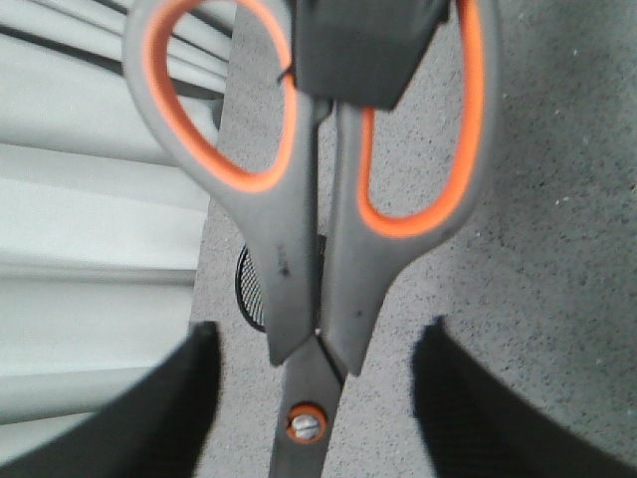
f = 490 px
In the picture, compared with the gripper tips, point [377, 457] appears lower.
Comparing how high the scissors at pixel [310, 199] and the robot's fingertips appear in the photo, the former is higher.
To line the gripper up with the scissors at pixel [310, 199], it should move 1 millimeter to the left and 42 millimeters up.
